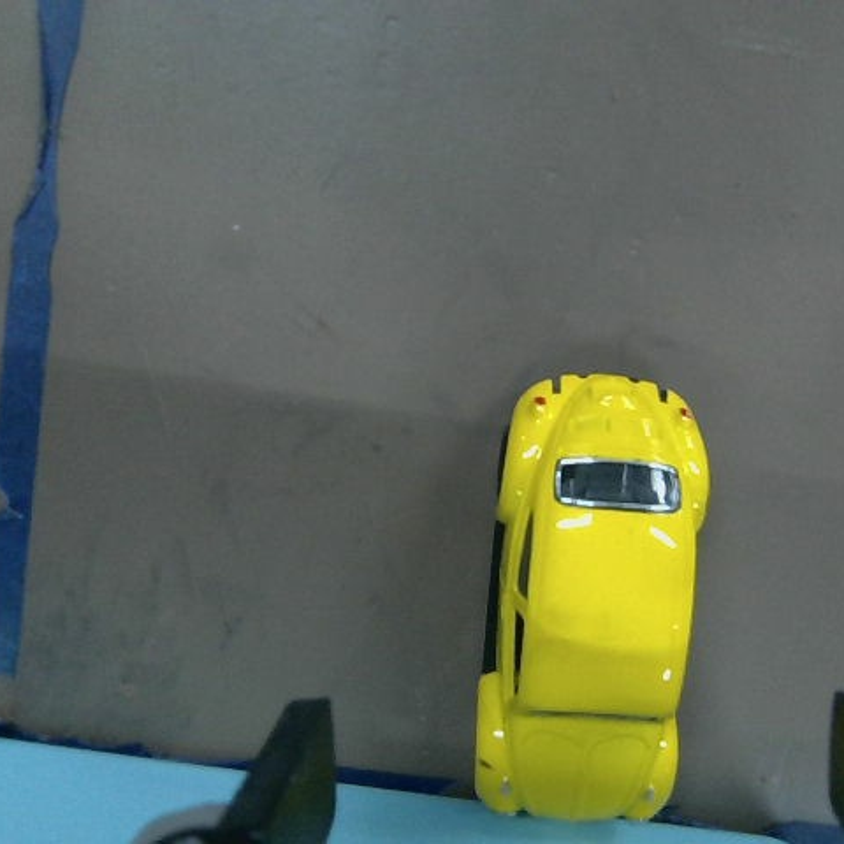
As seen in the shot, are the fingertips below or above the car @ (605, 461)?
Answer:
Below
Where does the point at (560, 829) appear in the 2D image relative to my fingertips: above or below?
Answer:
Below
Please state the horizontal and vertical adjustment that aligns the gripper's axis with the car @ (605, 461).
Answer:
Right: 0.3 in; up: 1.9 in
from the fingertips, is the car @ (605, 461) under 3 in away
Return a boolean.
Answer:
True
